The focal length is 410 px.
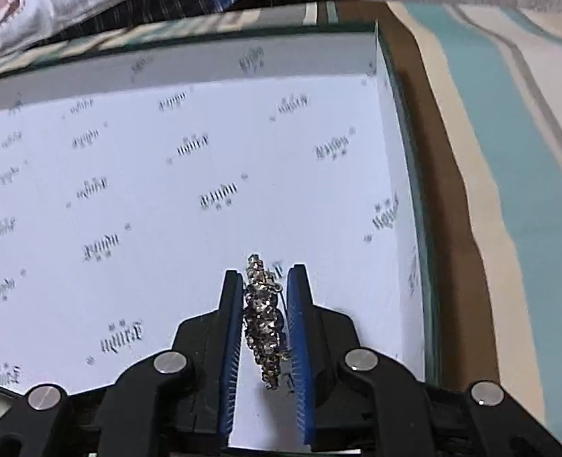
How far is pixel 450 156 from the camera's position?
183 mm

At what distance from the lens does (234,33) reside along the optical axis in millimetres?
220

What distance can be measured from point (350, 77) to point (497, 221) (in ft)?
0.41

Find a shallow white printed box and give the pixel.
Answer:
(377,59)

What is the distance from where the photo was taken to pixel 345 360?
0.08 metres

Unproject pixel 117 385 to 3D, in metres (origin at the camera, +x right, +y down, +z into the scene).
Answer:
(-0.032, 0.032, 0.072)

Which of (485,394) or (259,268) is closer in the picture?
(485,394)

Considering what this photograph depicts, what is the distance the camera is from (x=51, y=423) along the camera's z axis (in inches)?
2.36

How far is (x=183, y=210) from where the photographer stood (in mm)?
184

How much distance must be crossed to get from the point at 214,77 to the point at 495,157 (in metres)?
0.17

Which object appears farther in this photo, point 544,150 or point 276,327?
point 544,150

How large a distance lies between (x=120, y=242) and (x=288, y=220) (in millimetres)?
76

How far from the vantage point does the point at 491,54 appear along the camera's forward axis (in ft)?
0.75

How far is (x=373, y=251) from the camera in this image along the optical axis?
15.9 cm

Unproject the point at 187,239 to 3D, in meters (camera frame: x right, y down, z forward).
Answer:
(-0.040, 0.005, 0.174)

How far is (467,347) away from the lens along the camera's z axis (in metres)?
0.13

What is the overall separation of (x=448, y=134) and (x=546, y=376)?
0.412 ft

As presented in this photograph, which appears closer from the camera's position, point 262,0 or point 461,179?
point 461,179
